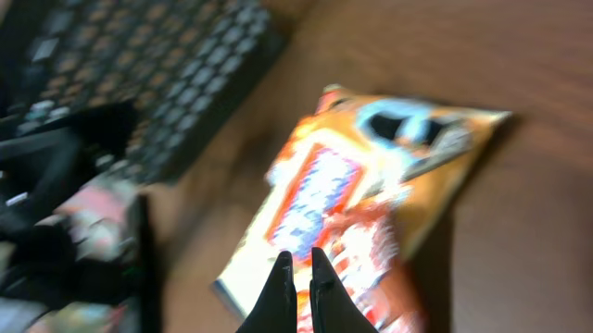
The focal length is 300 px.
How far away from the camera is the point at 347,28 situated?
1.138 feet

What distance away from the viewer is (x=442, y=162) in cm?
17.4

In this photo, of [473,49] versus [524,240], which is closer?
[524,240]

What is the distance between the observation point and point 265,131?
375 millimetres

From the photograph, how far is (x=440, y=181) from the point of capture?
17.7 centimetres

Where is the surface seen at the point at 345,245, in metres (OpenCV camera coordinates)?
(0.032, 0.050, 0.185)

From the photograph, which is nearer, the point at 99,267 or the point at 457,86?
the point at 457,86

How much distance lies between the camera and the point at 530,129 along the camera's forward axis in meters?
0.175

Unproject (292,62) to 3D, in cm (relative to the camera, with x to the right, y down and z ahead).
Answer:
(-0.2, -13.7, 40.1)

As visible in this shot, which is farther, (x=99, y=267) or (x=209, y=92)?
(x=209, y=92)

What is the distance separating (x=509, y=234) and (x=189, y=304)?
12.25 inches

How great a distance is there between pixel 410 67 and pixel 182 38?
0.281m

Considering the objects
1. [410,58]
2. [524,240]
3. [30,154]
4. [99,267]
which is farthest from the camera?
[99,267]

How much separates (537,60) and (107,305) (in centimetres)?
49.8

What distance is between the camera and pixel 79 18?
32.6 centimetres

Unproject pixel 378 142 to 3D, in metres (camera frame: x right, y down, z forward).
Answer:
(0.052, -0.014, 0.185)

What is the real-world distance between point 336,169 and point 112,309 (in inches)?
14.70

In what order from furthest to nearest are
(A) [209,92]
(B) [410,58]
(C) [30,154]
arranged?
(A) [209,92], (B) [410,58], (C) [30,154]

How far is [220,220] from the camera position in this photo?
36.1cm

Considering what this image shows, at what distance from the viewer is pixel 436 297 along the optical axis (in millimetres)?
172

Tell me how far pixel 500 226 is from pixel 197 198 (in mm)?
361

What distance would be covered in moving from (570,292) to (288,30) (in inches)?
16.81

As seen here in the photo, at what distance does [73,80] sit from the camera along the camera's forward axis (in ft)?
1.170
